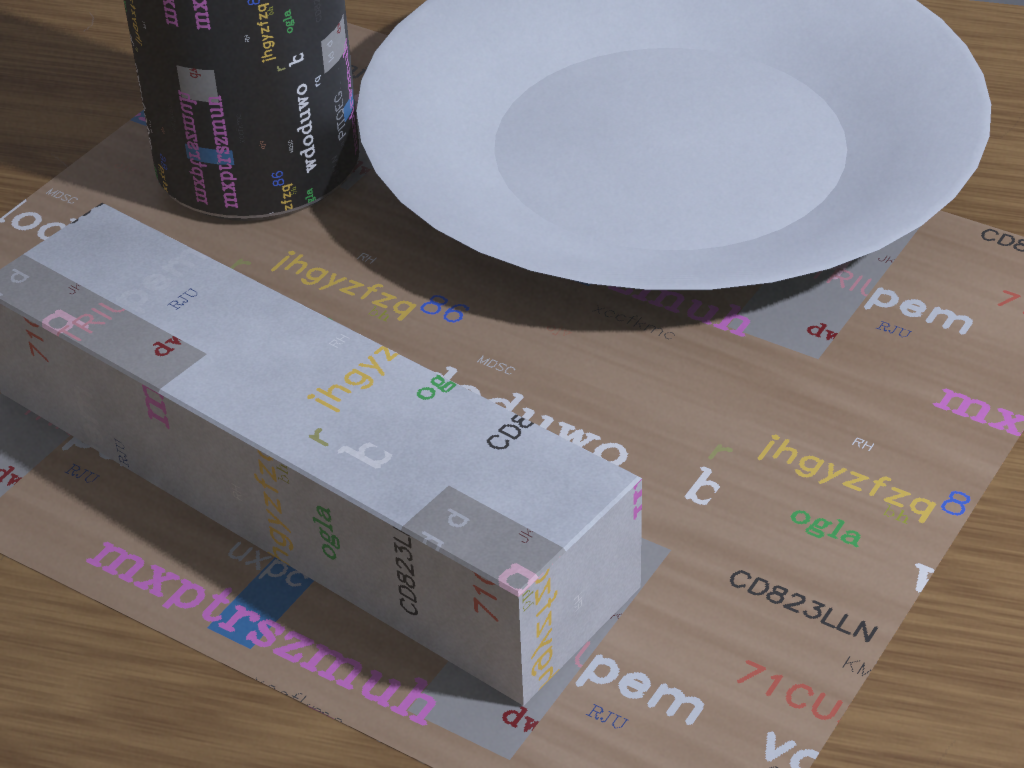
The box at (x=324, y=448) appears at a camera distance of 49 centimeters.
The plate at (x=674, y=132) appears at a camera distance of 65 centimeters.
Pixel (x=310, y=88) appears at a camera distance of 60 centimeters.
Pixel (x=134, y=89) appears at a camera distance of 69 centimeters.
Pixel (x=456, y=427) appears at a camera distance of 50 centimeters.
